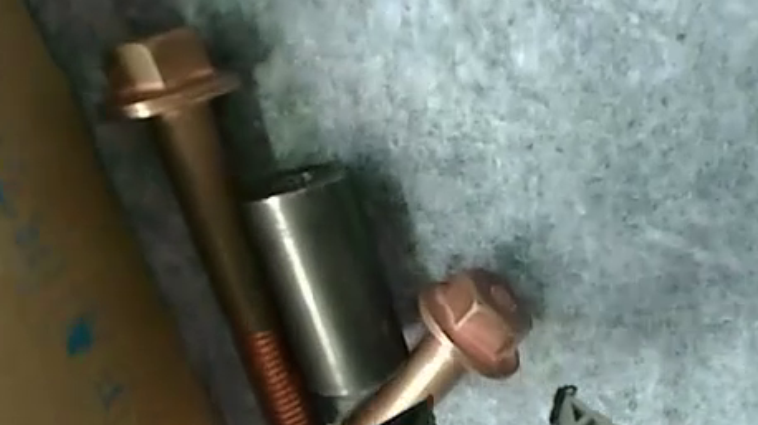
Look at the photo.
the dark steel sleeve at (305, 220) size along longest axis = 3.6 cm
the dark steel sleeve at (305, 220) width estimate = 1.7 cm
the copper bolt at (166, 80) → the dark steel sleeve at (305, 220) length = 2.7 cm
the dark steel sleeve at (305, 220) depth = 11.1 cm
